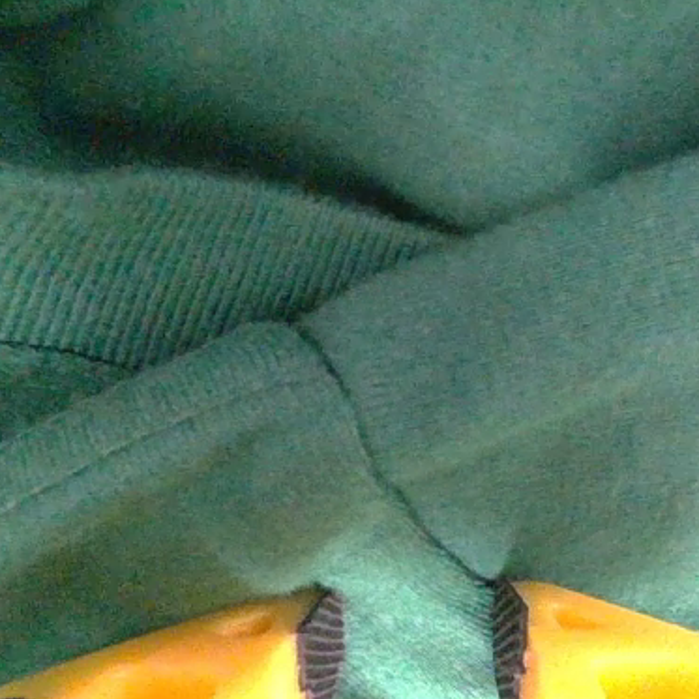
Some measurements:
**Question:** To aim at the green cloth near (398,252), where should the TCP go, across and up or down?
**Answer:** Left: 0.1 cm; up: 5.0 cm

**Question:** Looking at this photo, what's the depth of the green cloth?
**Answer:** Approx. 6.7 cm

